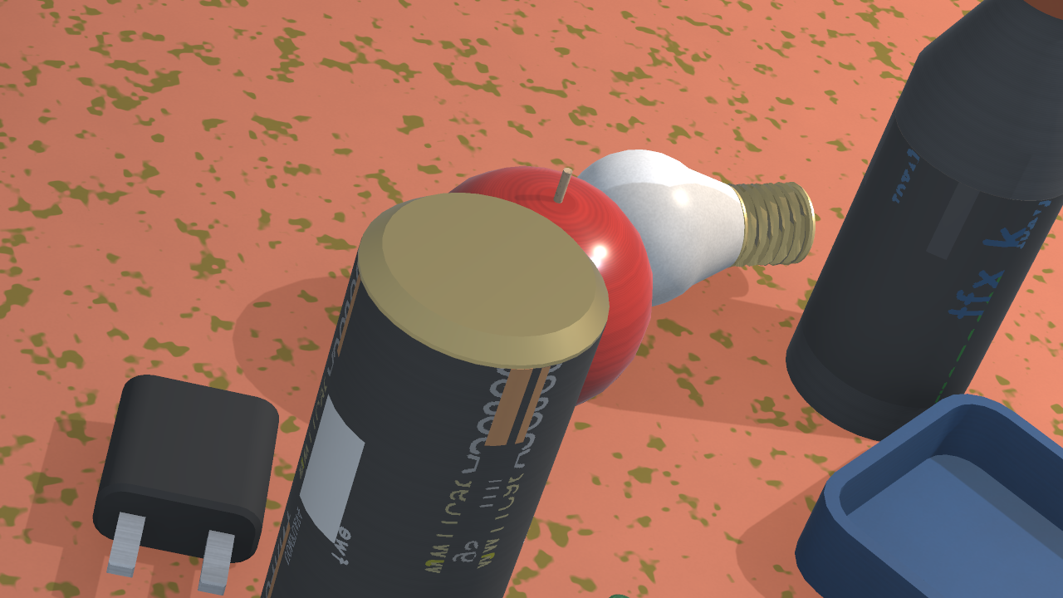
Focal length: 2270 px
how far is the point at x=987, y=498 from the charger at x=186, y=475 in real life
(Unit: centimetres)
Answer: 24.0 centimeters
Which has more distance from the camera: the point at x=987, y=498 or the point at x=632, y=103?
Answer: The point at x=632, y=103
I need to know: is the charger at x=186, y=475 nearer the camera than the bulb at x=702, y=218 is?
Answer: Yes
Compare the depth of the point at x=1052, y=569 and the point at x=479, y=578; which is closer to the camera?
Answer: The point at x=479, y=578
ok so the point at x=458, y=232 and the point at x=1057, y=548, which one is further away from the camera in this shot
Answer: The point at x=1057, y=548
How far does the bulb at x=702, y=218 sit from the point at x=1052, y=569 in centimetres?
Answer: 14.1 centimeters
